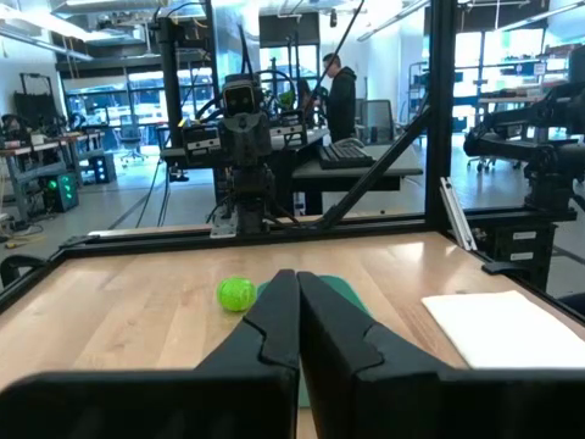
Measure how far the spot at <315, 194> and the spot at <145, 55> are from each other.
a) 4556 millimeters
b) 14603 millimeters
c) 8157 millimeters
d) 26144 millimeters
a)
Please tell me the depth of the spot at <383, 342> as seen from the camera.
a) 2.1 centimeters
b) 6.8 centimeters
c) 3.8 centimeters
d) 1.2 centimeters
b)
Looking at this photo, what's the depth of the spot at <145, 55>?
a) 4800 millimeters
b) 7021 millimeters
a)
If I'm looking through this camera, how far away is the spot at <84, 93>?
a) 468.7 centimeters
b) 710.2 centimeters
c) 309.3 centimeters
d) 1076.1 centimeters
a)
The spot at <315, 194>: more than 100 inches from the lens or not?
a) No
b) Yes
a)
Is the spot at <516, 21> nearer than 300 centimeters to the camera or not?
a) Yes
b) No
b)
